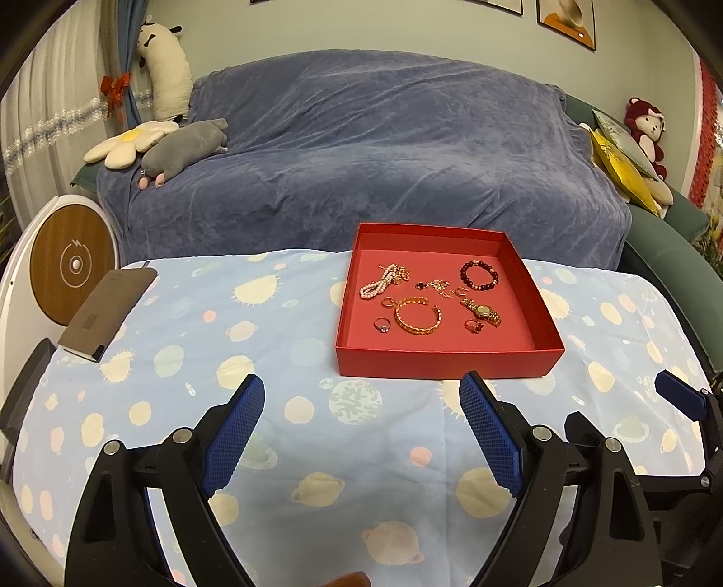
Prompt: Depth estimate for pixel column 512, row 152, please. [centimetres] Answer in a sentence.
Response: From the viewpoint of this photo, pixel column 512, row 152 is 93.7 centimetres away.

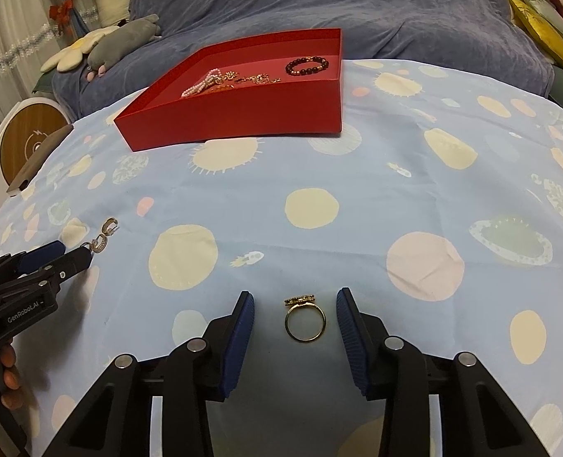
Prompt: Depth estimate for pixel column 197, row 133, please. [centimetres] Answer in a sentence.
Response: From the viewpoint of this photo, pixel column 197, row 133 is 22.5 centimetres away.

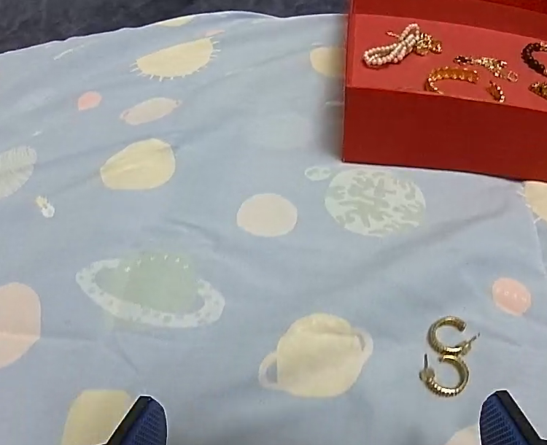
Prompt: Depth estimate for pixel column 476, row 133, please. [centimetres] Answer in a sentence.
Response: From the viewpoint of this photo, pixel column 476, row 133 is 21.8 centimetres away.

